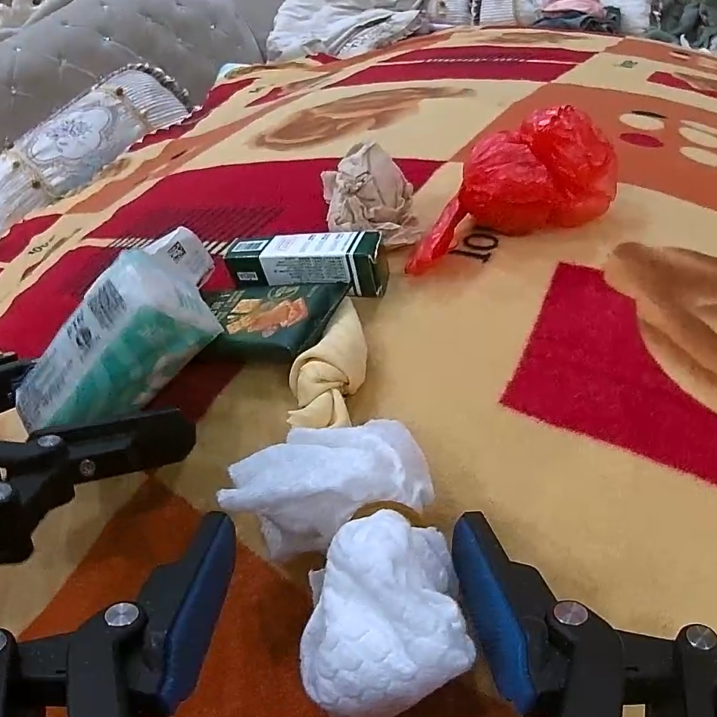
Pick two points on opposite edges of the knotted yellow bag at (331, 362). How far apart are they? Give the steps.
Real size ≈ 2.5 cm
Edge pixels: (294, 359), (366, 366)
Size in pixels = √((366 − 294)² + (366 − 359)²) = 72 px
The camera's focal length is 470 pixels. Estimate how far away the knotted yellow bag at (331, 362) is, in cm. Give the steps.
Depth = focal length × real size / size in pixels = 470 × 2.5 / 72 = 16.3 cm
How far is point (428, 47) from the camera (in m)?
0.630
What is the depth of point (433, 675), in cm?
7.2
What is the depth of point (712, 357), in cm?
13.3
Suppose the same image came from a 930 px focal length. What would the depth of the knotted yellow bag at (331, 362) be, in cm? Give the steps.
Depth = focal length × real size / size in pixels = 930 × 2.5 / 72 = 32.3 cm
